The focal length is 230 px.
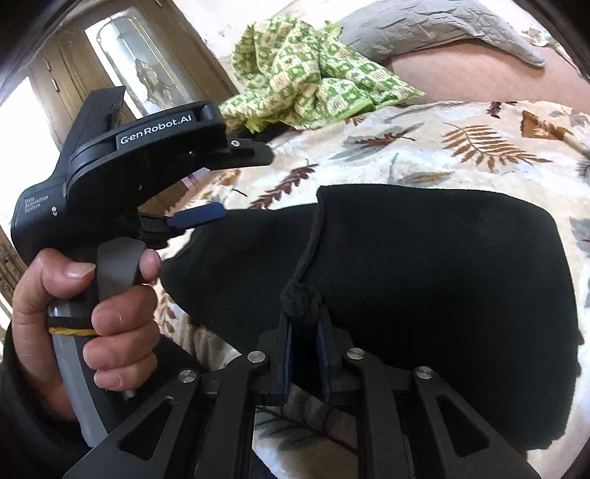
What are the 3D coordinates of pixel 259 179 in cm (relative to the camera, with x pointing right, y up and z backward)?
(-7.3, 13.0, -37.8)

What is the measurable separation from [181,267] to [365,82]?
549 mm

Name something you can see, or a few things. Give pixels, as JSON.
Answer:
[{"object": "pants", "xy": [424, 280]}, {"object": "glass door", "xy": [144, 77]}]

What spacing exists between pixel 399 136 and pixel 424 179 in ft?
0.477

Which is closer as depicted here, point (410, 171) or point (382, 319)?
point (382, 319)

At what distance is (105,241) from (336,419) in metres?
0.156

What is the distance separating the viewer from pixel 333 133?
1.370ft

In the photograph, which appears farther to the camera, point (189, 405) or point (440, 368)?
point (440, 368)

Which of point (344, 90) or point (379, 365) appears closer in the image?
point (379, 365)

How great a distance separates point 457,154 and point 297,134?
457 millimetres

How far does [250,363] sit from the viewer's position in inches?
2.72

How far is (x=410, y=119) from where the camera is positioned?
33.2 cm

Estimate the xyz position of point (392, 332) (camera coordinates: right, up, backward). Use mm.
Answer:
(43, -37, -97)

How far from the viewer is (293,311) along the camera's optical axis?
0.334 ft

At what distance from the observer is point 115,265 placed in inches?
3.60

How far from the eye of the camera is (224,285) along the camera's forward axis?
17.8cm

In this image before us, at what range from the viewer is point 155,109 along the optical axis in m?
0.825

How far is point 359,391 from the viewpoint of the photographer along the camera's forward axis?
60 mm
